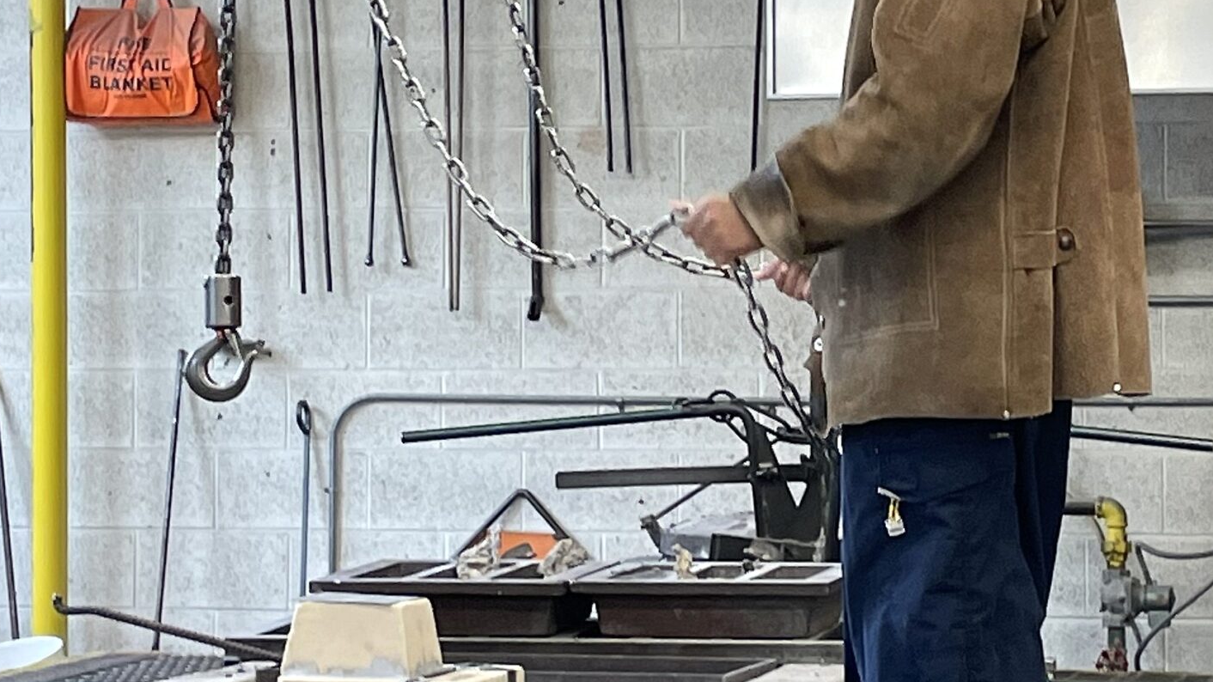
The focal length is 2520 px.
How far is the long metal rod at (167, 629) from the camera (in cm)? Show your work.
Edge pixels: (52, 603), (281, 659)
Actual span: about 40.3 cm
Apparent span = sqrt((281 - 52)^2 + (659 - 603)^2) = 236 px
Depth = focal length * actual span / apparent span = 2520 * 40.3 / 236 = 430.3 cm
